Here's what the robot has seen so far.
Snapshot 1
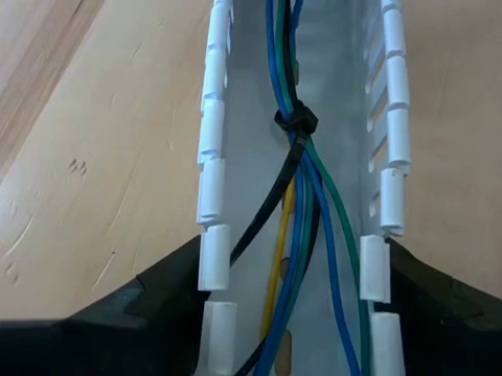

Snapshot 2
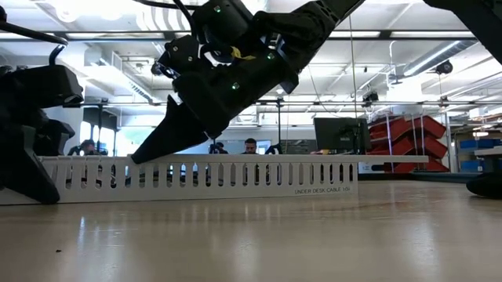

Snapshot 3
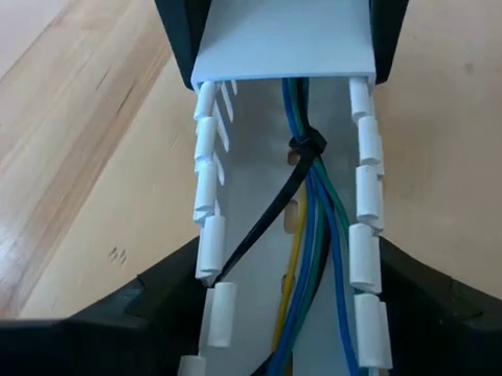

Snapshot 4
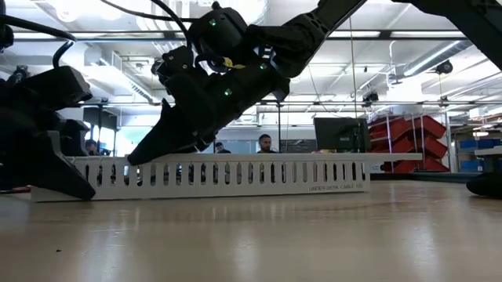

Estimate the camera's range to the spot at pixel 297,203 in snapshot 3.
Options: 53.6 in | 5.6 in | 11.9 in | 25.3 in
5.6 in
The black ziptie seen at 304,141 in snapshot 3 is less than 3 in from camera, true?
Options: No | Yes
No
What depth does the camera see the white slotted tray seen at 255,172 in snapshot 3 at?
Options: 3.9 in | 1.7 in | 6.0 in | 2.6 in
6.0 in
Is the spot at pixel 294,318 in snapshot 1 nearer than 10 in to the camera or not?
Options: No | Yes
Yes
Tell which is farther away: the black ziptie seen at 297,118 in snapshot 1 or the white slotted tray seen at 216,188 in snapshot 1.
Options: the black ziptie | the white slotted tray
the black ziptie
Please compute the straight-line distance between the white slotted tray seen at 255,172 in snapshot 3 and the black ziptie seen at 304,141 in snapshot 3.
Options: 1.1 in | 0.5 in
1.1 in
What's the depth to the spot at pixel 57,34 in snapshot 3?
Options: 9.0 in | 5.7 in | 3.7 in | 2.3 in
9.0 in
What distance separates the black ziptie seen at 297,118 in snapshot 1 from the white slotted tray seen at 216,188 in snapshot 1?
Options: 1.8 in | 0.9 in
1.8 in
